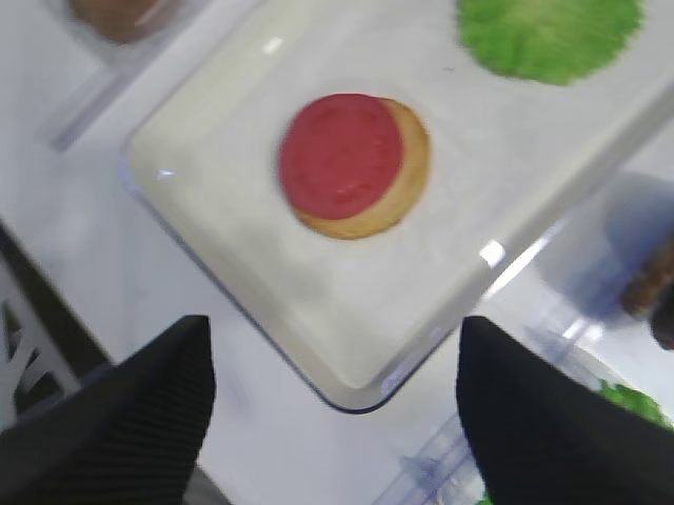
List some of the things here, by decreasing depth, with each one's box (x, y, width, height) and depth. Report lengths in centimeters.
clear plastic container: [42, 0, 169, 150], 40.8 cm
green lettuce leaf: [458, 0, 185, 85], 33.8 cm
white tray: [123, 0, 551, 411], 33.6 cm
red tomato slice: [280, 94, 122, 126], 33.0 cm
round tan bun: [294, 98, 137, 142], 32.5 cm
clear plastic container: [376, 121, 298, 384], 31.6 cm
brown patty: [620, 236, 54, 82], 29.2 cm

